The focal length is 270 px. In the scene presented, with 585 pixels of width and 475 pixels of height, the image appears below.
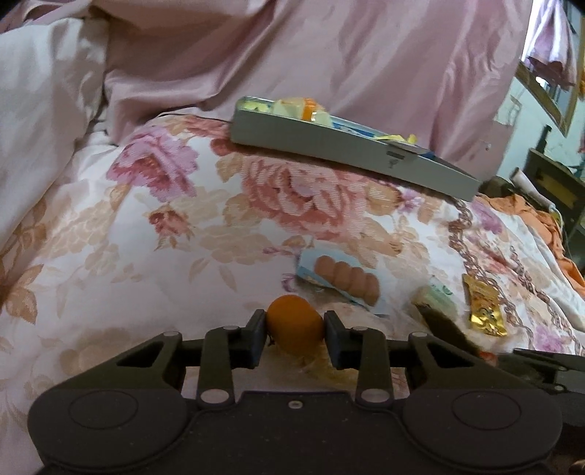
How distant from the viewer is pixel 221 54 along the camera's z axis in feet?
1.122

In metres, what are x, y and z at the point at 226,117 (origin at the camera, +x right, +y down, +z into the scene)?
(-0.121, -0.236, 0.428)

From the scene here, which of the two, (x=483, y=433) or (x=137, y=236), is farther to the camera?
(x=137, y=236)

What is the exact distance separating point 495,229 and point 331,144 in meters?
0.335

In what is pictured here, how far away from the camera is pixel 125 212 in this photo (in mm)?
208

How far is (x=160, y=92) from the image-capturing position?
315 millimetres

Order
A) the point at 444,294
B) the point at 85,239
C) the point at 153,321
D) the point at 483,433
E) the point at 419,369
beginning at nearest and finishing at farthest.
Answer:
the point at 483,433 < the point at 419,369 < the point at 153,321 < the point at 85,239 < the point at 444,294

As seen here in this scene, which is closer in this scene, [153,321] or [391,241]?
[153,321]

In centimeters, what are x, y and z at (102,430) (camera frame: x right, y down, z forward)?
(-4.2, 3.9, 3.9)

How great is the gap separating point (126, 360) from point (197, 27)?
0.401 meters

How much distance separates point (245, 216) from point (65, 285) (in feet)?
0.600

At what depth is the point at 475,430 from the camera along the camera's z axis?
41 millimetres

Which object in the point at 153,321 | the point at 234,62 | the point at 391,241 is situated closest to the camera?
the point at 153,321

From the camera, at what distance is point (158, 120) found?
0.920 feet

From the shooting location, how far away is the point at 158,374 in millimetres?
64

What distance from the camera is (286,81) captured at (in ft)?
1.570

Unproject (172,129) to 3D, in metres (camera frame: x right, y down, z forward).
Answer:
(-0.136, -0.135, 0.258)

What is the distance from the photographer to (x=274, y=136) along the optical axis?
0.261 metres

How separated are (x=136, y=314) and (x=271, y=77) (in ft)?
1.663

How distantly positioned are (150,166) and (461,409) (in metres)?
0.297

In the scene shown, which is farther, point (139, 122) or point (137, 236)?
point (139, 122)

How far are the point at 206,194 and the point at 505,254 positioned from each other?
1.580 ft

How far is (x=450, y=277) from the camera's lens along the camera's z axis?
30.5 cm
